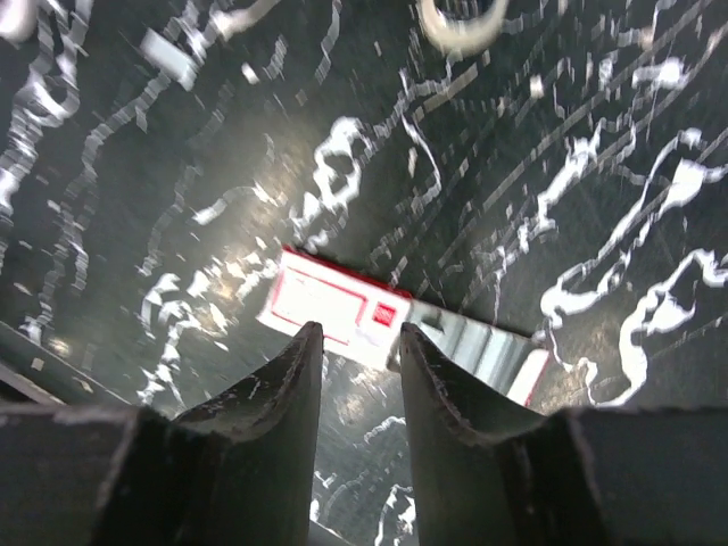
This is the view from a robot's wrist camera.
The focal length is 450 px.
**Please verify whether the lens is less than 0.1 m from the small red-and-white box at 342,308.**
Nope.

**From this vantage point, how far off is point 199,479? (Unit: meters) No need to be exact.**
Roughly 0.05 m from the viewpoint.

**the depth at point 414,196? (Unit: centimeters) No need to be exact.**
It's 22 cm away.

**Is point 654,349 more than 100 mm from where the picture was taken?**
Yep.

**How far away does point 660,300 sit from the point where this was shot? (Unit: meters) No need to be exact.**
It's about 0.21 m away.

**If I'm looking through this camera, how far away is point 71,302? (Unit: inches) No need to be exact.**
About 10 in from the camera.

